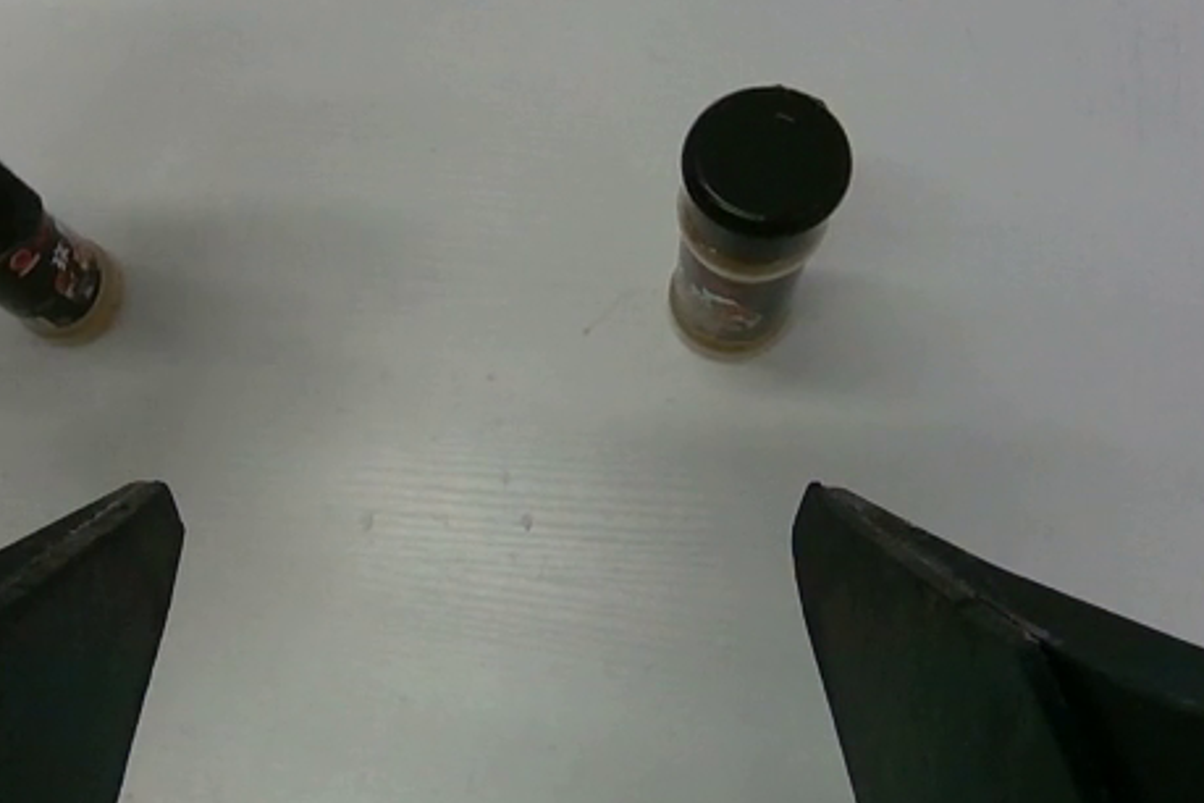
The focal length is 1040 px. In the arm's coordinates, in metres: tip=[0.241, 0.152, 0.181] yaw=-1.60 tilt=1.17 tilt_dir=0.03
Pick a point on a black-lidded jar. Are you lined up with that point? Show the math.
Black-lidded jar: at (764, 158)
Spot straight below the gripper: (566, 612)
Error right in the image ≈ 0.057 m
Error up in the image ≈ 0.098 m
Image right, in the arm's axes = (cos(yaw), sin(yaw)) = (cos(-1.60), sin(-1.60)) = (-0.029, -1.000)
Image up, in the arm's axes = (-sin(yaw), cos(yaw)) = (1.000, -0.029)
Move = error right * image right + error up * image up = 0.057 * (-0.029, -1.000) + 0.098 * (1.000, -0.029) = (0.096, -0.060) m
Goal = tip + move = (0.241, 0.152) + (0.096, -0.060) = (0.337, 0.092) m
Length of the move = sqrt(0.096^2 + (-0.060)^2) = 0.113 m
Lined up (within 0.02 m)? 0.113 >= 0.02, so no
